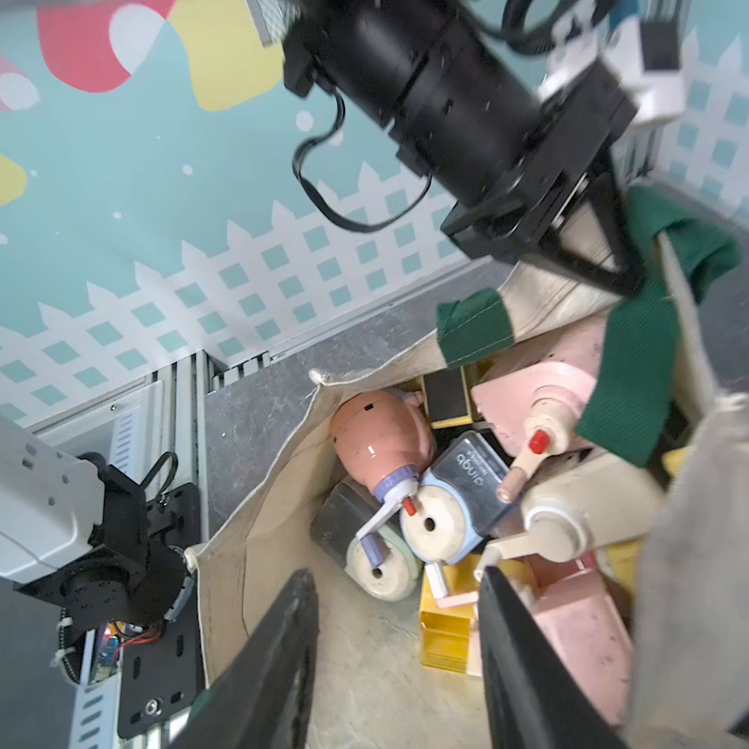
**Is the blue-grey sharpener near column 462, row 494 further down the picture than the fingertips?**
no

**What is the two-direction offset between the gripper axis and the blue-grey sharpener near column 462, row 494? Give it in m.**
right by 0.040 m, then down by 0.110 m

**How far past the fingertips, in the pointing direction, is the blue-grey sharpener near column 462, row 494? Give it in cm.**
15.4 cm

